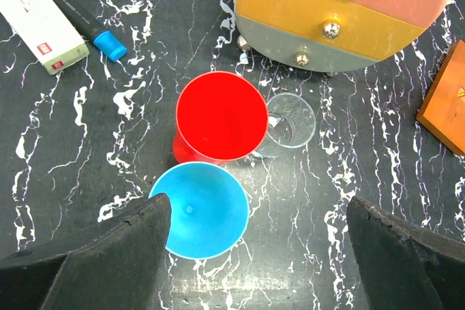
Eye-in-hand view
**If this image were projected onto a see-through screen, is the white box near 35,18 on the right or left for viewers on the projector's side?**
Left

**If the gripper moved sideways into the red cup, which side of the gripper, left or right, would trail behind the contact, as the camera sees it?**
Right

